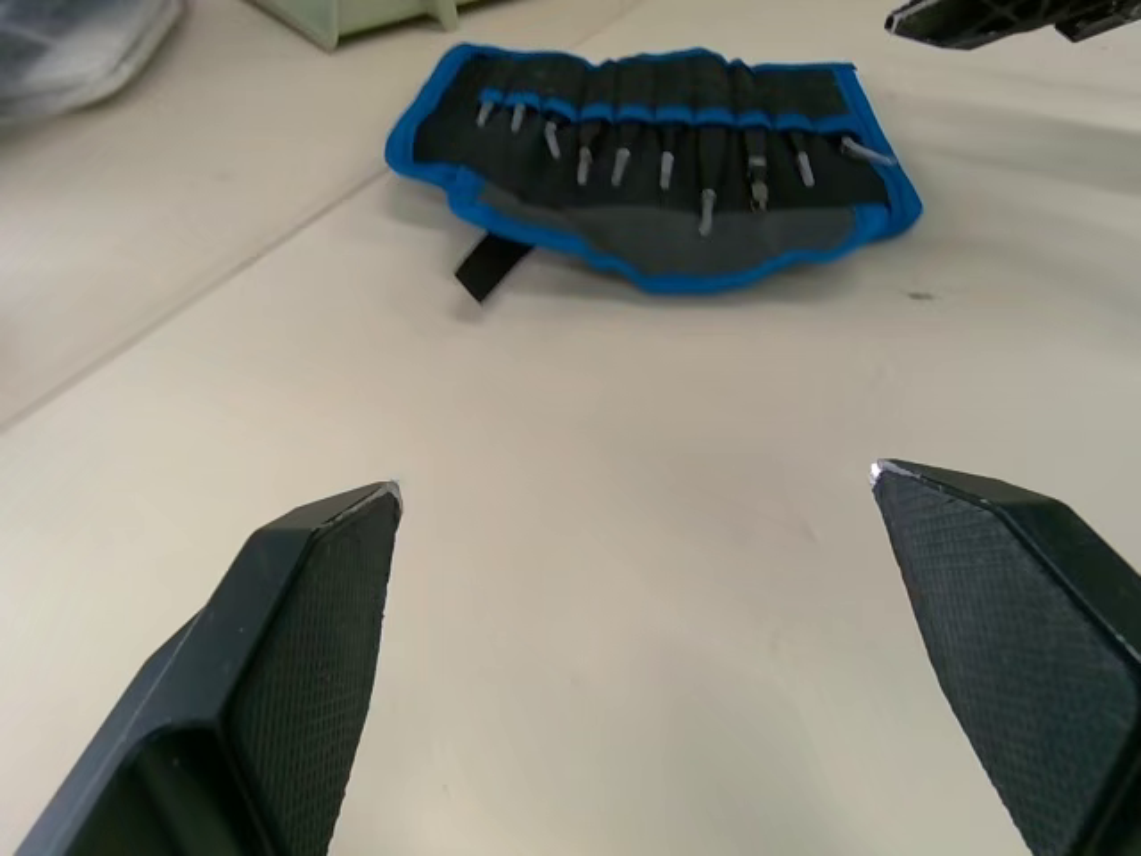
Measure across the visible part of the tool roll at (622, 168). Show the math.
Actual size ≈ 20.2 cm
Opposite edges: (400, 173), (896, 162)
Size in pixels = √((896 − 400)² + (173 − 162)²) = 496 px
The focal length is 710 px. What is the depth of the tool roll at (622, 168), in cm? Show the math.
Depth = focal length × actual size ÷ size in pixels = 710 × 20.2 ÷ 496 = 28.9 cm
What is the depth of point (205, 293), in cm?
24.7
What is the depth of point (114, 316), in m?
0.238
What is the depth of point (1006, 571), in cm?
7.2
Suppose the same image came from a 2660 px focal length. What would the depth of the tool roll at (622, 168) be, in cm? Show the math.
Depth = focal length × actual size ÷ size in pixels = 2660 × 20.2 ÷ 496 = 108.3 cm
